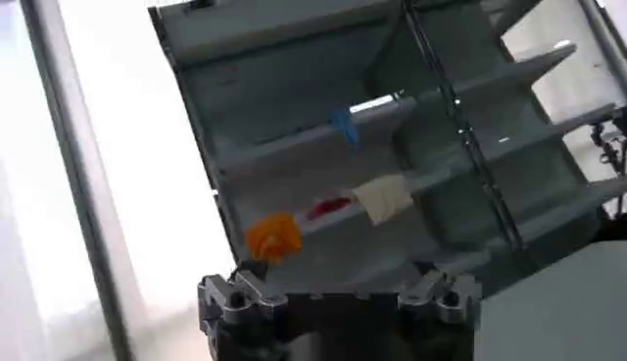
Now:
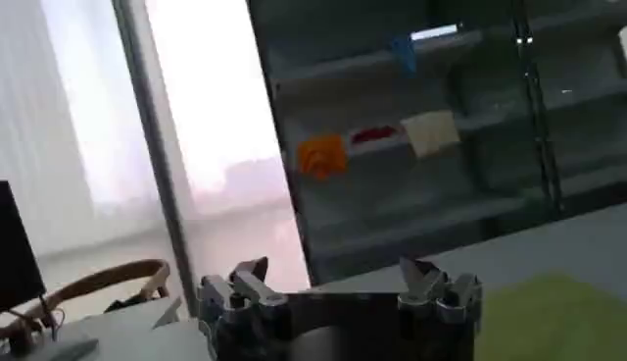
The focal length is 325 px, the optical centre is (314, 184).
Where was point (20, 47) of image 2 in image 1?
out of view
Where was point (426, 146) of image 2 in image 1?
[381, 212]
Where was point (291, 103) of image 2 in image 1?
[240, 185]
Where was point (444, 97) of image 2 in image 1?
[392, 160]
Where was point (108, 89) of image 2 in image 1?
[40, 195]
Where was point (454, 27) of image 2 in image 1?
[389, 97]
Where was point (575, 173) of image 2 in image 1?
[530, 216]
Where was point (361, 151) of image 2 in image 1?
[315, 226]
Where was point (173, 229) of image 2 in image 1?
[120, 343]
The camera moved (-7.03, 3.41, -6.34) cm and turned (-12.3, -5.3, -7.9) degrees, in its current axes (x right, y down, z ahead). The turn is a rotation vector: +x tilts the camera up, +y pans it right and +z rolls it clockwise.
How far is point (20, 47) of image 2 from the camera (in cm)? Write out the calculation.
Match in image 1: out of view, so can't triangulate
Depth by eye ~ 171.9 cm
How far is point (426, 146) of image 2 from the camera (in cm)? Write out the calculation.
Match in image 1: (381, 212)
Lens distortion: small
Corrected for the turn = (381, 212) rotated by (12.3, 5.3, 7.9) degrees = (413, 153)
Shift in x = 413 - 426 = -13 px
Pixels from centre = 413 - 314 = 99 px
Depth = (focal length * move right - pixels from centre * move ahead) / shift = (325 * (-7.03) - 99 * (-6.34)) / (-13) = (-2284.75 - (-627.66)) / (-13) = -1657.09 / (-13) = 127.5 cm
